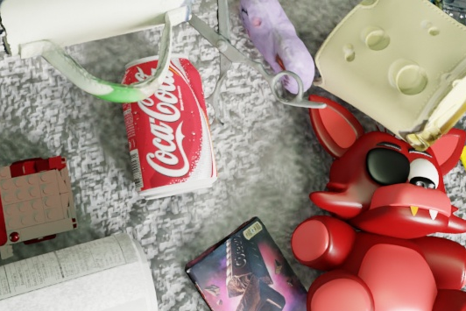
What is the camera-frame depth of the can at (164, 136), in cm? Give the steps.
Opposite edges: (152, 56), (176, 195)
Real size across the view ≈ 11.0 cm
Apparent size = √((176 - 152)² + (195 - 56)²) = 141 px
Focal length ≈ 800 px
Distance = focal length · real size / apparent size = 800 · 11.0 / 141 = 62.4 cm
